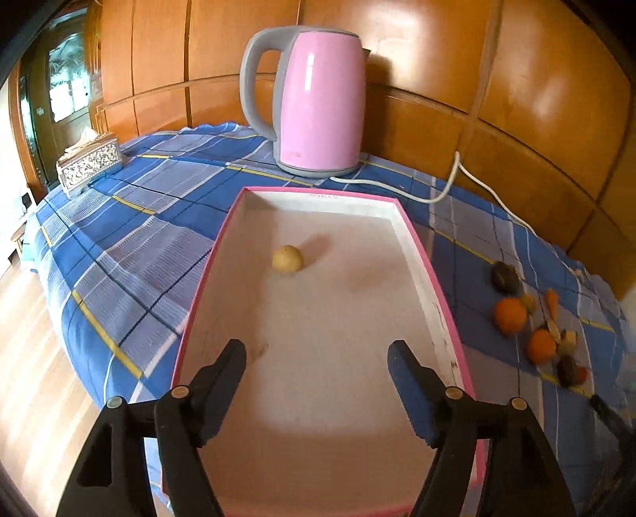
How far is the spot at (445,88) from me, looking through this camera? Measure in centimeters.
31.2 centimeters
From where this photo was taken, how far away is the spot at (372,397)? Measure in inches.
5.9 inches
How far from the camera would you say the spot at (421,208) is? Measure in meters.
0.329 meters
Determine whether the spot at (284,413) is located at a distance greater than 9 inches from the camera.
Nope
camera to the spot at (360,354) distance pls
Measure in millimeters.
173 millimeters
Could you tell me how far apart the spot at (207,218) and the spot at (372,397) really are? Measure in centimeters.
26.1 centimeters
